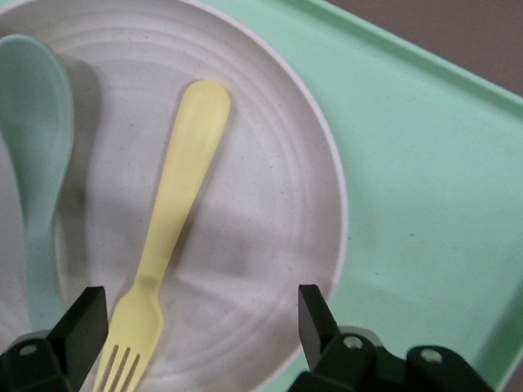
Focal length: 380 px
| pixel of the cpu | can't see any cpu |
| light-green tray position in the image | (404,159) |
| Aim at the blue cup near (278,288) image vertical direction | not in the image |
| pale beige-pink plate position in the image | (256,219) |
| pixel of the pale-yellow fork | (173,203) |
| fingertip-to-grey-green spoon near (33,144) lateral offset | 0.078 m left |
